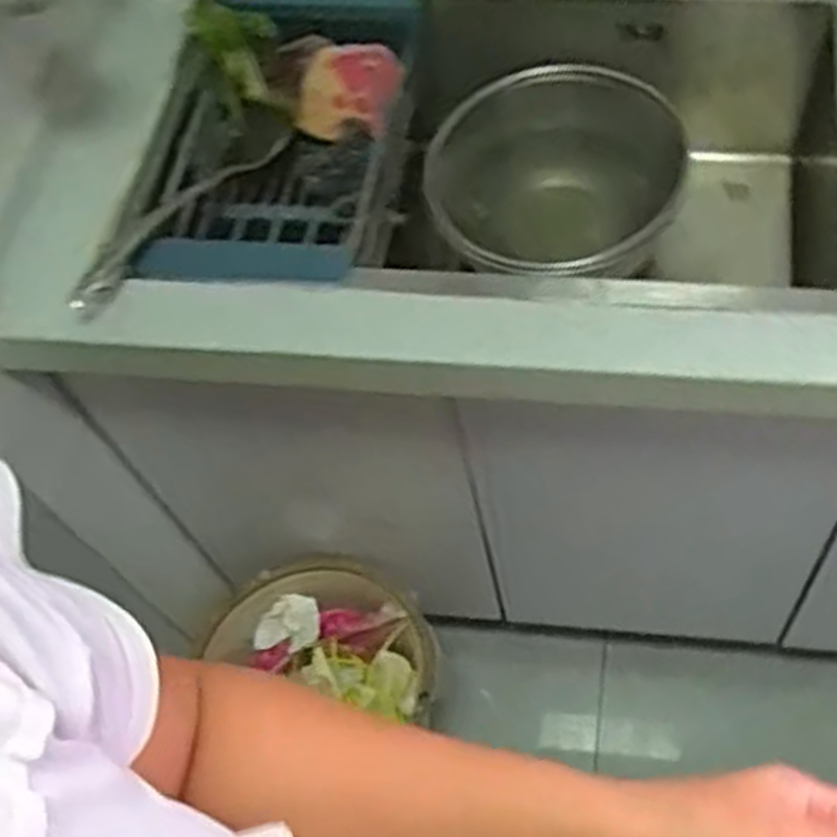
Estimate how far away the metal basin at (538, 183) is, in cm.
101.8
